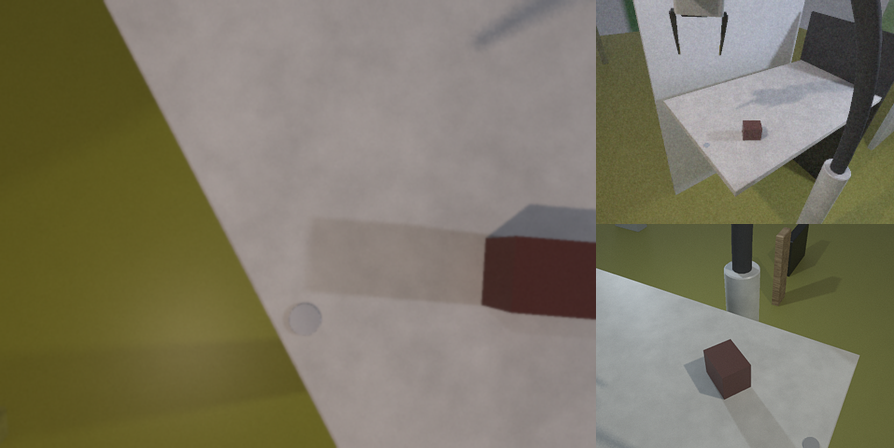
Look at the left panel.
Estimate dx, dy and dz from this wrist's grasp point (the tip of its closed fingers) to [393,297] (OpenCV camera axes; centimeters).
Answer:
(6.8, 2.6, 34.1)

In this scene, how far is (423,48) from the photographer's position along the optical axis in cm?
44.4

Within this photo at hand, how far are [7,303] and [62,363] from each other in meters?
0.192

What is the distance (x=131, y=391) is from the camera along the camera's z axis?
131.4 centimetres

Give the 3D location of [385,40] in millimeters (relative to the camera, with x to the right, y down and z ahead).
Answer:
(70, -146, 444)

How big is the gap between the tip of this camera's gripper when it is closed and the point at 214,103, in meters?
0.375

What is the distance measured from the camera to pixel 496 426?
42.9 centimetres

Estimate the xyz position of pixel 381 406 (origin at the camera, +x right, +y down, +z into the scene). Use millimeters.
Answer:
(64, 140, 428)

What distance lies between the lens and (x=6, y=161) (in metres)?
1.336

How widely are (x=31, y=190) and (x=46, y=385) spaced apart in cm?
46.5

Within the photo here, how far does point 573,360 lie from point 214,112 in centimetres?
34.1

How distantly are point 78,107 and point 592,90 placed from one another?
1197mm

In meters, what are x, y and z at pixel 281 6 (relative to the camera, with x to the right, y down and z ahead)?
(-0.013, -0.173, 0.443)

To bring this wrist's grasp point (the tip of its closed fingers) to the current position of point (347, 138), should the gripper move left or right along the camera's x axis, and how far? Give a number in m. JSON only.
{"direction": "right", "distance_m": 0.033}

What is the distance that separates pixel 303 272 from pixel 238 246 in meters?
0.054

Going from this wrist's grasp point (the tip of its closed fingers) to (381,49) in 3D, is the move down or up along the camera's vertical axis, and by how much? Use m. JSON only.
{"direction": "up", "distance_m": 0.169}

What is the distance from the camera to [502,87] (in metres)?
0.444

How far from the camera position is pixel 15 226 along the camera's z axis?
1328mm

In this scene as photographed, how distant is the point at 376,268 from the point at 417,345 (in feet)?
0.220

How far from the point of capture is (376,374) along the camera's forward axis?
429 mm

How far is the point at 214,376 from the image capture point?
4.331 feet

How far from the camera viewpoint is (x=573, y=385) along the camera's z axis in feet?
1.419
